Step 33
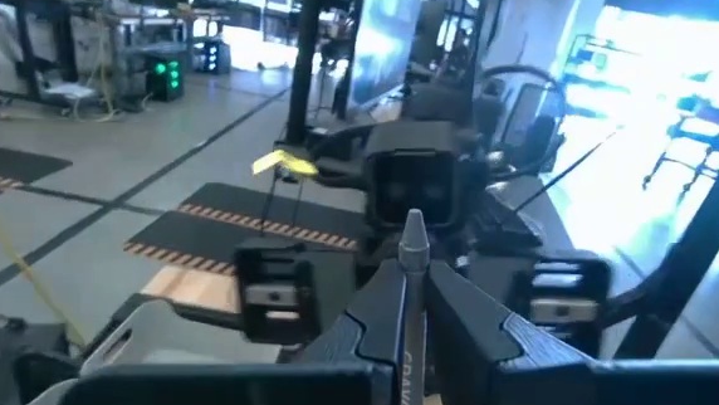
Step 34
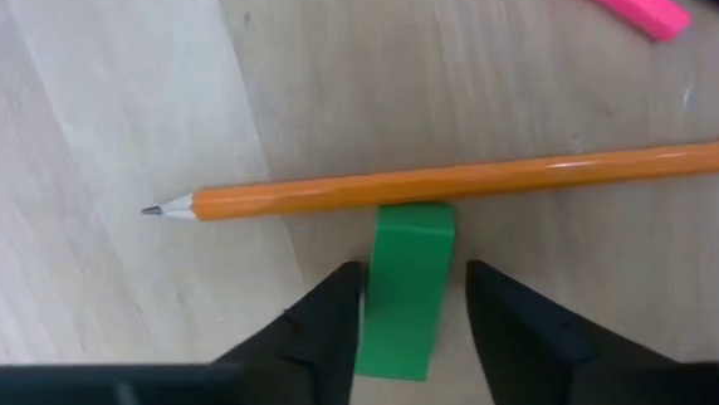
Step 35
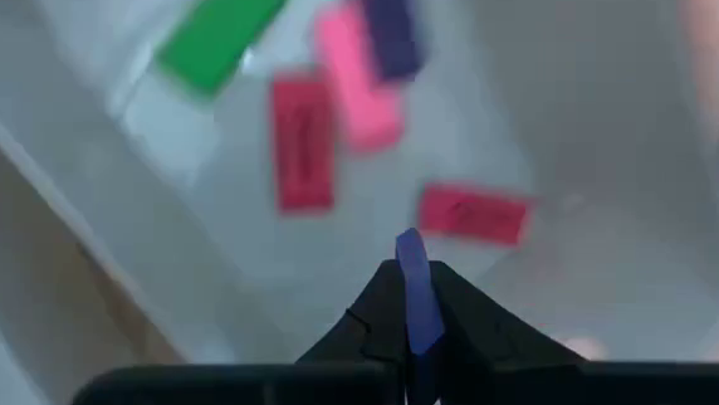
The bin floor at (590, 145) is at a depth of 0.2 m.
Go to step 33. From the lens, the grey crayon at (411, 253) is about 0.1 m away.
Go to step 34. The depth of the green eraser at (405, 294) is 0.1 m.
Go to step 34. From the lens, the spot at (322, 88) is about 0.1 m away.
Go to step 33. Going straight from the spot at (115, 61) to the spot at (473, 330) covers 4.9 m.
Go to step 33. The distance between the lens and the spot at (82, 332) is 1.6 m.
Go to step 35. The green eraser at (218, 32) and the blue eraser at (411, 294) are 0.1 m apart.
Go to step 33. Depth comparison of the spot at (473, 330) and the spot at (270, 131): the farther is the spot at (270, 131).
